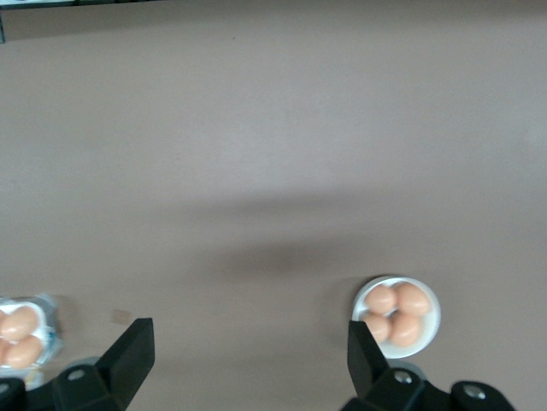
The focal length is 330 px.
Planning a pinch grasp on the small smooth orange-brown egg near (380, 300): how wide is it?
~42 mm.

